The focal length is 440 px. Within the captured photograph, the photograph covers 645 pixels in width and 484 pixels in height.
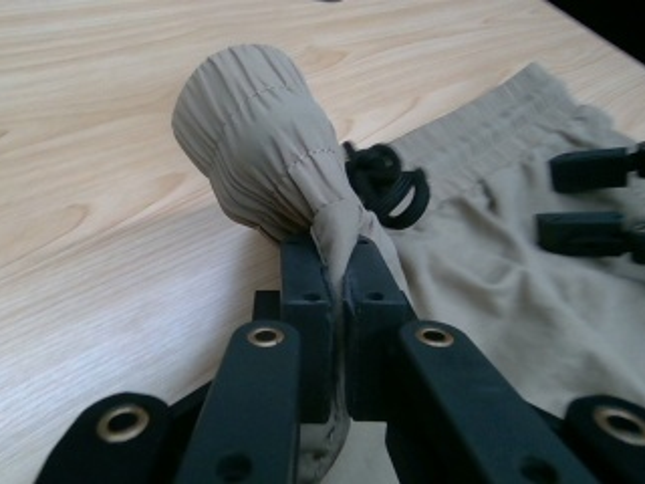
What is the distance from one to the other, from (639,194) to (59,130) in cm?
34.9

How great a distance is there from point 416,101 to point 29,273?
0.262 m

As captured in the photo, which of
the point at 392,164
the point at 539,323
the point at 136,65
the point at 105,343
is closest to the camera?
the point at 105,343

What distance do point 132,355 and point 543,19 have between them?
1.620 feet

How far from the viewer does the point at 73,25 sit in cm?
26.8

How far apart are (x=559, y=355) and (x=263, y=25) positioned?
28.7 cm

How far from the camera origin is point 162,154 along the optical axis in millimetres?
226

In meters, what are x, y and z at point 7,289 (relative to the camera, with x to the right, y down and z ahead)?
(-0.127, 0.019, 0.164)

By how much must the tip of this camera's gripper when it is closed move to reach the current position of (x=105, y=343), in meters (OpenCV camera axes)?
(-0.083, 0.032, 0.050)

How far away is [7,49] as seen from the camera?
0.241 m

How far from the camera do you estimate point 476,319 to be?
21.5 cm

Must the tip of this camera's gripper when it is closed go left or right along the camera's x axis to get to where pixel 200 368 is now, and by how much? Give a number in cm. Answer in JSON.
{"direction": "left", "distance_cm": 4.7}

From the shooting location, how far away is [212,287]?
191mm

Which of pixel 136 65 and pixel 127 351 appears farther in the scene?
pixel 136 65

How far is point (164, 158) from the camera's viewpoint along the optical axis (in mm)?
225

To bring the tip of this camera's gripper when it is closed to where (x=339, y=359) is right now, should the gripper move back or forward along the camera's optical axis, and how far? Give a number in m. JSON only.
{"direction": "back", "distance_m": 0.025}

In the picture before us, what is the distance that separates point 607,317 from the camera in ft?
0.766

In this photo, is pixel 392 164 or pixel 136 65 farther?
pixel 136 65

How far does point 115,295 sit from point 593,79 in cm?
43.0

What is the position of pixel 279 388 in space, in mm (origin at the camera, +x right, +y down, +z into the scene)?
(-6, 20, 60)

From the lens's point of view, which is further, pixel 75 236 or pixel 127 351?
pixel 75 236

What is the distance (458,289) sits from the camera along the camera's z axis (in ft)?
0.727

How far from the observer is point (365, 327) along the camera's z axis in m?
0.081

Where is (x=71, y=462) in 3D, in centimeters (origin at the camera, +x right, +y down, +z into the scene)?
(-3.0, 2.6, 4.9)

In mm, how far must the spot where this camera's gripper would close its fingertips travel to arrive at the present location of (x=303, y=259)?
17

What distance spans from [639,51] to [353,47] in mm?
378

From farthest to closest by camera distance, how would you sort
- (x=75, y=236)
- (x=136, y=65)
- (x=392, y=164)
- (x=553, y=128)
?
(x=553, y=128)
(x=136, y=65)
(x=392, y=164)
(x=75, y=236)
